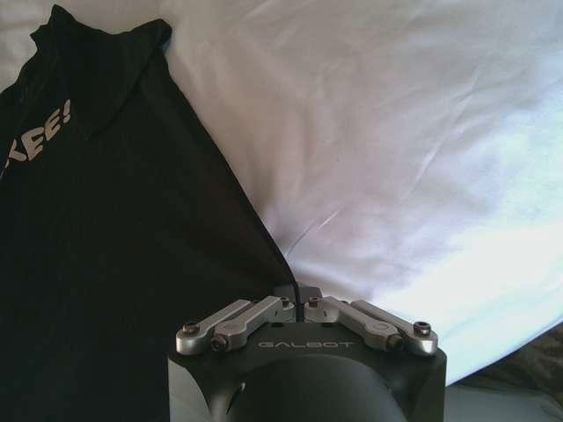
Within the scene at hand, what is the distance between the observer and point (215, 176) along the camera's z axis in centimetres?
31.1

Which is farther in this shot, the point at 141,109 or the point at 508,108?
the point at 141,109

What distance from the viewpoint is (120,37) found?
0.438m

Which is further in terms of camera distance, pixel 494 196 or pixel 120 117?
pixel 120 117

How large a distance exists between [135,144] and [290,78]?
179mm

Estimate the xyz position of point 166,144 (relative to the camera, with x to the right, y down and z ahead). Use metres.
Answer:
(-0.112, -0.070, 0.347)

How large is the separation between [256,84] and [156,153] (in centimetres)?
12.2

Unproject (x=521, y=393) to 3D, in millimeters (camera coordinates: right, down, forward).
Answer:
(445, 329, 624)

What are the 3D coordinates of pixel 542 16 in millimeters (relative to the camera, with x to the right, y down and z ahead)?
(187, -139, 241)

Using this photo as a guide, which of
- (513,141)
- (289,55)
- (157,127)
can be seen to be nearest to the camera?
(513,141)

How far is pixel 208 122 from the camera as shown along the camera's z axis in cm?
34.3

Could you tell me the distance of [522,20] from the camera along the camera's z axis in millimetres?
244

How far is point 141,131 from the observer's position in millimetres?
372

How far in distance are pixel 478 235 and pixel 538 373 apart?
0.733 metres

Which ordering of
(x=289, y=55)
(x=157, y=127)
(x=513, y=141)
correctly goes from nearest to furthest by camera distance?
(x=513, y=141) → (x=289, y=55) → (x=157, y=127)

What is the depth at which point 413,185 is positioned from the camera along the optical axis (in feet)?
0.847

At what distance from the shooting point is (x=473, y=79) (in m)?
0.248

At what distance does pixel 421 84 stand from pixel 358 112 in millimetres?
51

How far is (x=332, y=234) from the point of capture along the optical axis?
10.84 inches

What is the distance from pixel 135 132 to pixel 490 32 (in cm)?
33.8

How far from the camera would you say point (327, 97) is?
292 mm

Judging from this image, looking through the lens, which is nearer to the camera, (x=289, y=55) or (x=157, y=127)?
(x=289, y=55)

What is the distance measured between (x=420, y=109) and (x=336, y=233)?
0.114 metres
